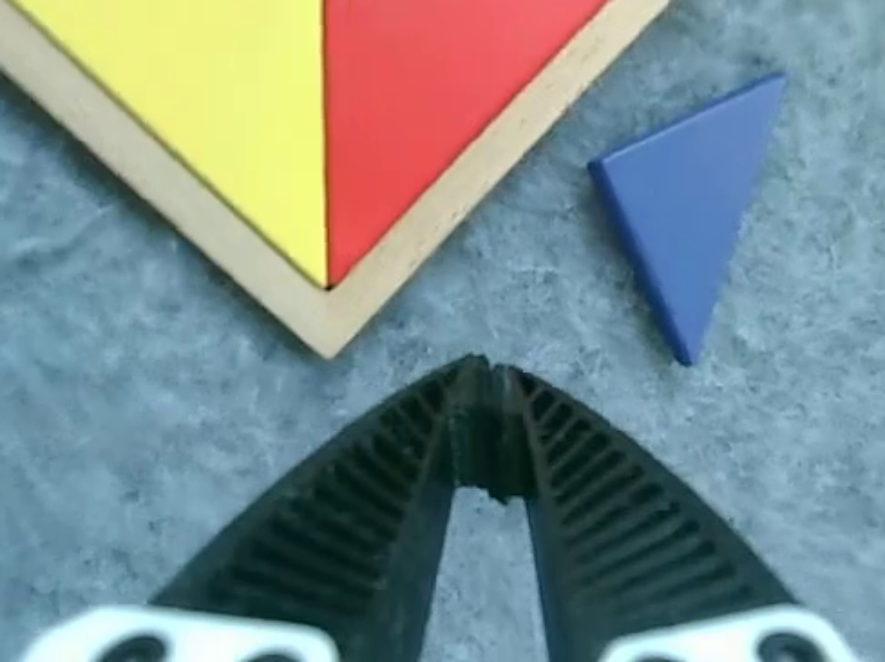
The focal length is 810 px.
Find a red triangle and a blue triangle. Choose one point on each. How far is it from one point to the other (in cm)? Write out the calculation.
Red triangle: at (440, 28), depth ≈ 16.3 cm
Blue triangle: at (677, 187), depth ≈ 16.7 cm
Offset across the image ≈ 5.8 cm
Depth offset = 16.7 - 16.3 = 0.4 cm
Distance = √(offset across the image² + depth offset²) = √(5.8² + 0.4²) = 5.8 cm
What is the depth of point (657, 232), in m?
0.17
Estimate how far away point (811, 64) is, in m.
0.18
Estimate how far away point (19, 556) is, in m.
0.16
